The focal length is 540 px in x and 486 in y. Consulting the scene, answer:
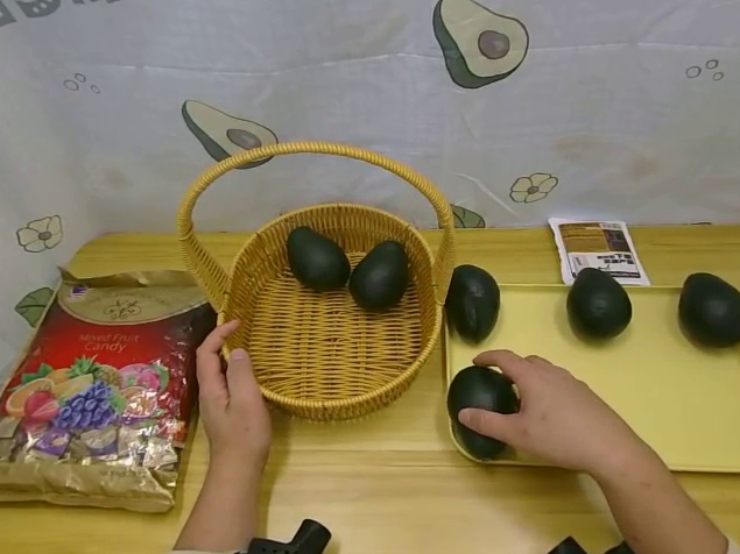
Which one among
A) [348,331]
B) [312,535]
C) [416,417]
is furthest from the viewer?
[348,331]

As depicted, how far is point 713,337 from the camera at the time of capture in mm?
550

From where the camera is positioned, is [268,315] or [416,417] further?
[268,315]

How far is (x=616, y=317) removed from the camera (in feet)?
1.822

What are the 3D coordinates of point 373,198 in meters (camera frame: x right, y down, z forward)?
(0.004, -0.107, 0.652)

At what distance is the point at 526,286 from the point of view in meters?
0.629

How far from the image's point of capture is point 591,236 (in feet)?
2.144

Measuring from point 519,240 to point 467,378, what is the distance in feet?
0.798

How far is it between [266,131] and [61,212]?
0.290 metres

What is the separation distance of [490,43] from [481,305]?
28.4 centimetres

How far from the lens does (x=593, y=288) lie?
0.559 metres

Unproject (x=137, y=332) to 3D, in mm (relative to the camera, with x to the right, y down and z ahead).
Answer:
(-245, 63, 583)

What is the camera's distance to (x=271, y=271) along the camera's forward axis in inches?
25.90

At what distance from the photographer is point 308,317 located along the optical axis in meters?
0.627

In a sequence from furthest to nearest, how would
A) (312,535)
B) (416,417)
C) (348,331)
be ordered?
(348,331), (416,417), (312,535)

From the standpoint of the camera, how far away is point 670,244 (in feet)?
2.143

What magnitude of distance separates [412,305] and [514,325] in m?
0.116

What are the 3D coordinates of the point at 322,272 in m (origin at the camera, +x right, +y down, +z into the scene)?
(-0.053, -0.006, 0.615)

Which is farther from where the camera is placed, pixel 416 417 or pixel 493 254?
pixel 493 254

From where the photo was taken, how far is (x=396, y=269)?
0.612 meters

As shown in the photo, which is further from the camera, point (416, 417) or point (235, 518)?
point (416, 417)

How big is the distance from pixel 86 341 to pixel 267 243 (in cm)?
21.9

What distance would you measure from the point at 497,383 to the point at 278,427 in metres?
0.219
